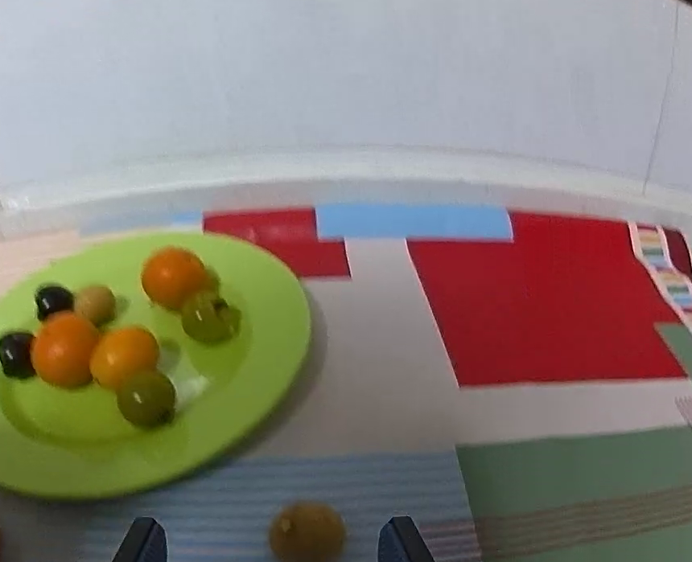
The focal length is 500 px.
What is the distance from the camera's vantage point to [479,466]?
0.212 m

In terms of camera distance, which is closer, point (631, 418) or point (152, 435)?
point (152, 435)

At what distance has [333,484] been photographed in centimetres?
20.1

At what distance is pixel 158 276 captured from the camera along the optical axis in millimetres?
274

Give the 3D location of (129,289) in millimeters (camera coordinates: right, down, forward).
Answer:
(-140, 2, 304)

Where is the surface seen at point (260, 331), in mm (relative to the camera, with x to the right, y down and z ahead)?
(-46, 27, 264)

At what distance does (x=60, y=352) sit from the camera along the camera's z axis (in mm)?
220

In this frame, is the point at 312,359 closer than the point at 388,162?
Yes

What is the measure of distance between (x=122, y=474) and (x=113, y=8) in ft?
1.032

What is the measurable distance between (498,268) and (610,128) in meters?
0.183

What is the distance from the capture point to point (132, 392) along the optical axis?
0.677 ft

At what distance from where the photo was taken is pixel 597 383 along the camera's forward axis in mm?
263

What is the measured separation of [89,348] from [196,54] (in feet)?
0.738

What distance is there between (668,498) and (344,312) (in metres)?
0.216

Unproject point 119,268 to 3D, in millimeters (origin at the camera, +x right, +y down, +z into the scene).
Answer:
(-154, -14, 317)

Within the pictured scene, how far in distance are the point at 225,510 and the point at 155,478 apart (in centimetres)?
3.3

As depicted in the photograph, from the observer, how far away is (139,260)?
12.72 inches

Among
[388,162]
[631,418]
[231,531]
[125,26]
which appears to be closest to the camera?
[231,531]

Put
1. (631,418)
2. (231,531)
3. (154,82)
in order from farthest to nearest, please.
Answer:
1. (154,82)
2. (631,418)
3. (231,531)

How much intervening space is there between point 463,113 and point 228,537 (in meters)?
0.339

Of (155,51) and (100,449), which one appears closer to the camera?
(100,449)

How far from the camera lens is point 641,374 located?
0.894ft

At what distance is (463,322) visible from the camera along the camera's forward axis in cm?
30.0
